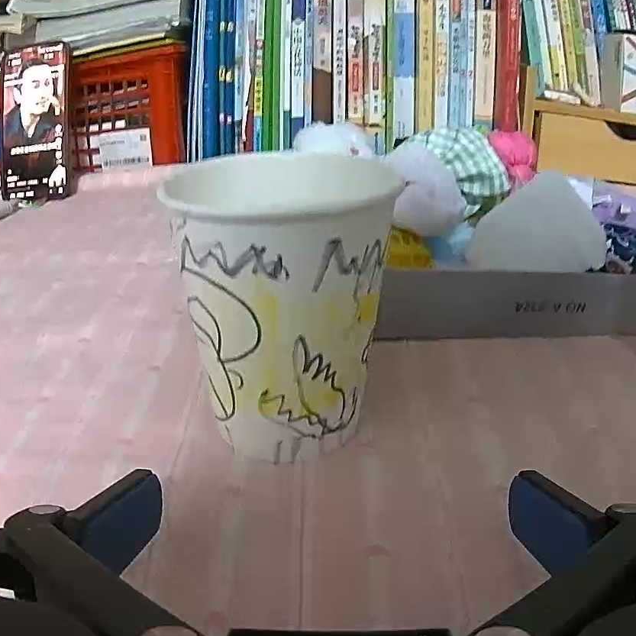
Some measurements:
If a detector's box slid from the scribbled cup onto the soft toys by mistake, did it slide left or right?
Right
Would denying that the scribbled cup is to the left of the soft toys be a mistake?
Yes
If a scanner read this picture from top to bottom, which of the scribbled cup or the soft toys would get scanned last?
The scribbled cup
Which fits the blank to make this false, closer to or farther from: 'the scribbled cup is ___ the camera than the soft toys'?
Farther from
